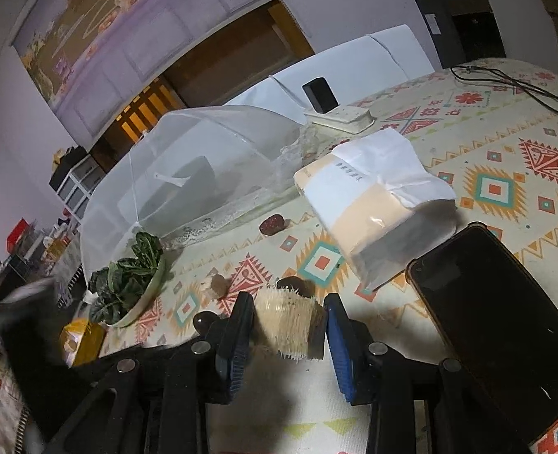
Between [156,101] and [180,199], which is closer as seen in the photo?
[180,199]

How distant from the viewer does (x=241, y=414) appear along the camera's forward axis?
159 mm

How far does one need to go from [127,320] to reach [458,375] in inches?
16.73

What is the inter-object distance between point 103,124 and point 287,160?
1556mm

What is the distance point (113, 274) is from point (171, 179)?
7.55 inches

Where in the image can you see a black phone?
(497,329)

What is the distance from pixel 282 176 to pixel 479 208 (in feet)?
0.740

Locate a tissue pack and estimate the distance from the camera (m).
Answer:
[376,205], 0.157 m

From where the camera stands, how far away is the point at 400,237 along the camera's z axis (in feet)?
0.504

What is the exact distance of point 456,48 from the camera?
2.454 feet

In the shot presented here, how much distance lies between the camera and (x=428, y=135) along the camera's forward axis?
0.279 metres

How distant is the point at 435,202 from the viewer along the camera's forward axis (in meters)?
0.143

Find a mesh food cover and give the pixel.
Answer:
[190, 172]

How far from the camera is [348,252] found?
0.157 m

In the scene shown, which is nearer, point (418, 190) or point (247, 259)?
point (418, 190)

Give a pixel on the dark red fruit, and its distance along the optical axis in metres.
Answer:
[272, 224], 0.297 metres

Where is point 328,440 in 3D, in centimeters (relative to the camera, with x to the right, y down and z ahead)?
(3.1, 13.5, 11.6)

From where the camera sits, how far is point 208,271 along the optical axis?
329 mm

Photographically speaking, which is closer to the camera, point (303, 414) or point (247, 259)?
point (303, 414)

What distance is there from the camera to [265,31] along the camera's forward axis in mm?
1056

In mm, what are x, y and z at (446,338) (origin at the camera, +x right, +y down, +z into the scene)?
(100, 66, 117)
